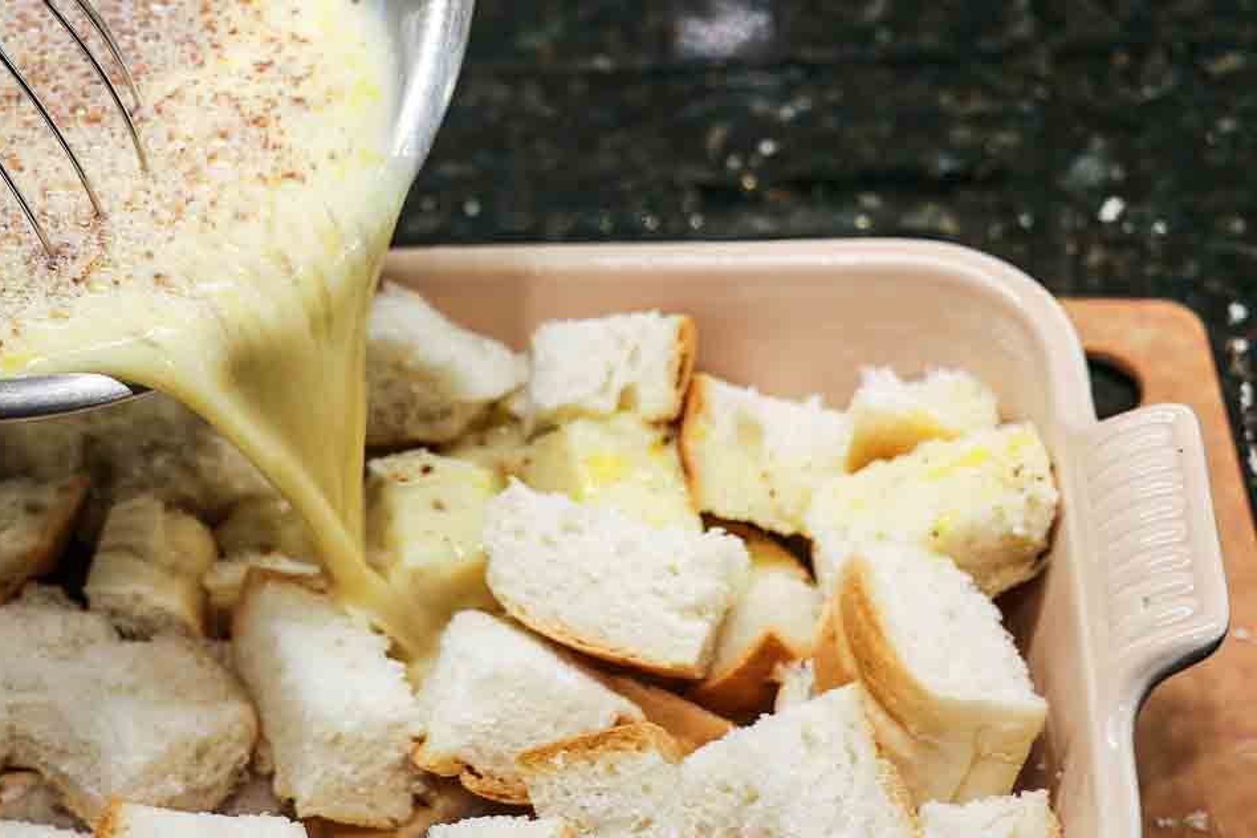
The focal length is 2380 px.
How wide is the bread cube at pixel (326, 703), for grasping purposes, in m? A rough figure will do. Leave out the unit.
0.03
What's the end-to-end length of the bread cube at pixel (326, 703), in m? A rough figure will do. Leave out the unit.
0.06
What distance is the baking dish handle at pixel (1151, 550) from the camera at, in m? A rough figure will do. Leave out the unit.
0.48
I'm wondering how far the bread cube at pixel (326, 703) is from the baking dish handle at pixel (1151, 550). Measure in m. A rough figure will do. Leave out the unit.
0.17
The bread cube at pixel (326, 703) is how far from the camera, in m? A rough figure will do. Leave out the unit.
0.50
